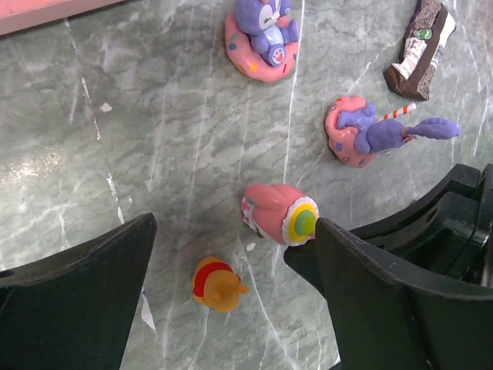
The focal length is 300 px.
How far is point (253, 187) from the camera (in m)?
0.212
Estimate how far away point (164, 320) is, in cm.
20.8
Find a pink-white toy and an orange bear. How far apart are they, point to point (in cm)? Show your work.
Pink-white toy: pixel (277, 212), depth: about 18.8 cm
Orange bear: pixel (218, 284), depth: about 18.0 cm
Difference in the image plane: about 5.6 cm
Depth difference = 18.8 - 18.0 = 0.8 cm
Total distance = sqrt(difference in the image plane^2 + depth difference^2) = sqrt(5.6^2 + 0.8^2) = 5.7 cm
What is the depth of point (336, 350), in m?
0.275
